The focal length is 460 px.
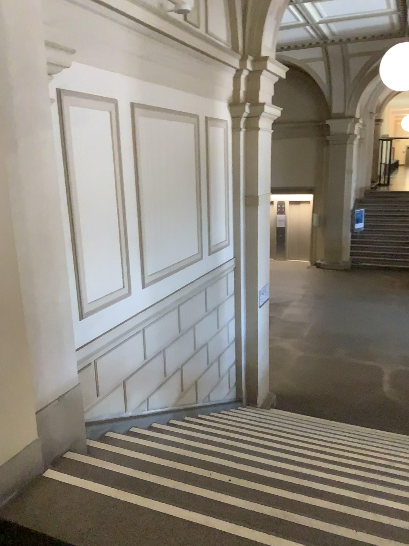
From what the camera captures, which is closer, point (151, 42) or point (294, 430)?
point (151, 42)

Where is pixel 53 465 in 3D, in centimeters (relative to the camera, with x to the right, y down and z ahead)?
(-81, 103, 244)

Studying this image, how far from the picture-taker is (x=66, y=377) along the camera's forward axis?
2.60 meters

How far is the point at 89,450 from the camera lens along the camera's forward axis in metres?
2.78

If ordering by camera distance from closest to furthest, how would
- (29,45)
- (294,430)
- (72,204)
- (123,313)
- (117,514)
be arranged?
(117,514) → (29,45) → (72,204) → (123,313) → (294,430)

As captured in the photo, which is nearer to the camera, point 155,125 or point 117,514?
point 117,514

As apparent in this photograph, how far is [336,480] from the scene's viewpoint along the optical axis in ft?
9.31

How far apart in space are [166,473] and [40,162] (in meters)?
1.76

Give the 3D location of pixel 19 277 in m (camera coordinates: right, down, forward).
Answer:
(-0.85, 0.03, 2.07)

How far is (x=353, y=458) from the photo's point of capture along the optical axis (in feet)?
11.6

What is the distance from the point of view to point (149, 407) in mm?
4070

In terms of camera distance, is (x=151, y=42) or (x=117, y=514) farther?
(x=151, y=42)

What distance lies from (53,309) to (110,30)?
2.00 meters

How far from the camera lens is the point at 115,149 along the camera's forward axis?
332cm

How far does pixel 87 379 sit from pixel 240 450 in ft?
3.99

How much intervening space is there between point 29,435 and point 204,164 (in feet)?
11.2

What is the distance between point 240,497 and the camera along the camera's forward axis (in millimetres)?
2232

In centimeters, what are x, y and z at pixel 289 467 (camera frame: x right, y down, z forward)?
(56, 130, 303)

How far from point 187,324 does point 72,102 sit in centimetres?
255

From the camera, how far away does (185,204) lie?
4484 mm

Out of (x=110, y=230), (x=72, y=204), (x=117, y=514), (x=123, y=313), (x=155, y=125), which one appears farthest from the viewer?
(x=155, y=125)

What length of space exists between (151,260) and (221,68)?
95.3 inches

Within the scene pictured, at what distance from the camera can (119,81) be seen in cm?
330
